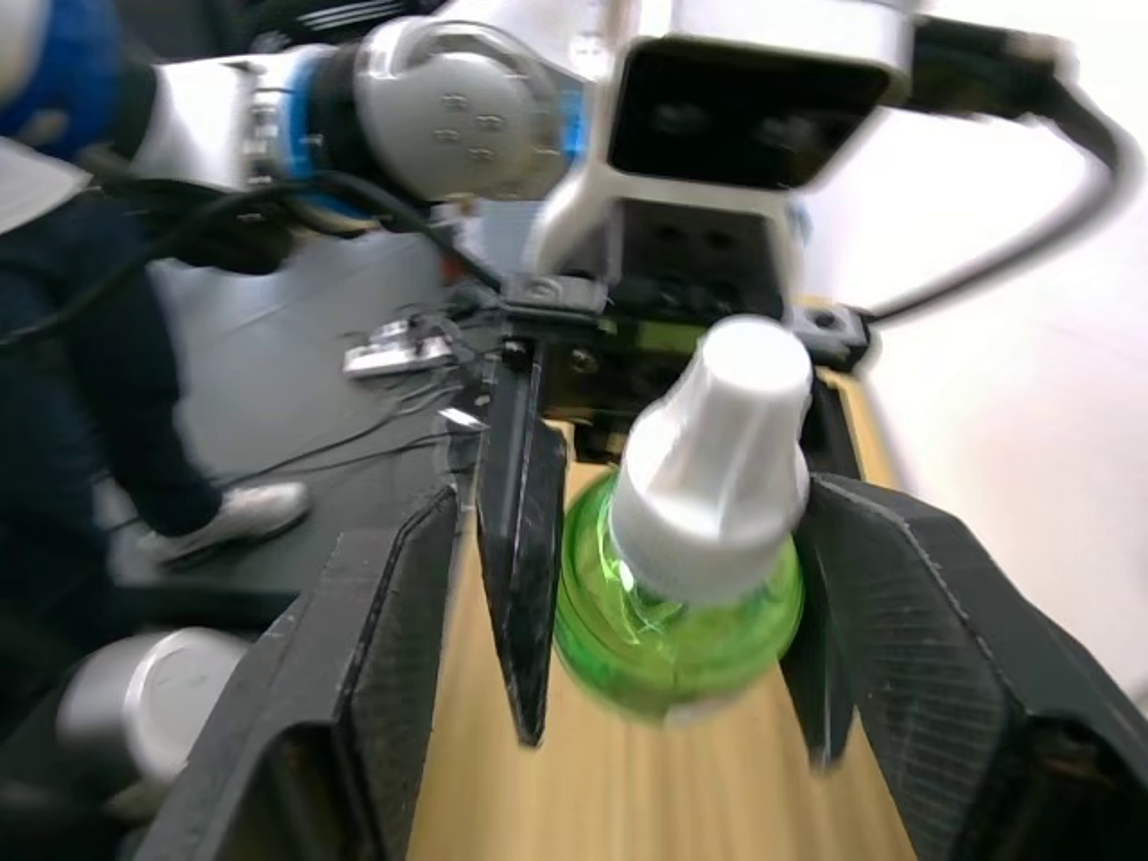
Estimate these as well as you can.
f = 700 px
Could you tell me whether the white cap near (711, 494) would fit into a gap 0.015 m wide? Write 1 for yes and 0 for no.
0
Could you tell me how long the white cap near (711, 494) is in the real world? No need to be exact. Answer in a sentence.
The longest side of the white cap near (711, 494) is approximately 0.04 m.
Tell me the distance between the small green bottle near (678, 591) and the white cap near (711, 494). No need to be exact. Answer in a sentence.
Measured in 3D, the distance from the small green bottle near (678, 591) to the white cap near (711, 494) is 0.02 m.
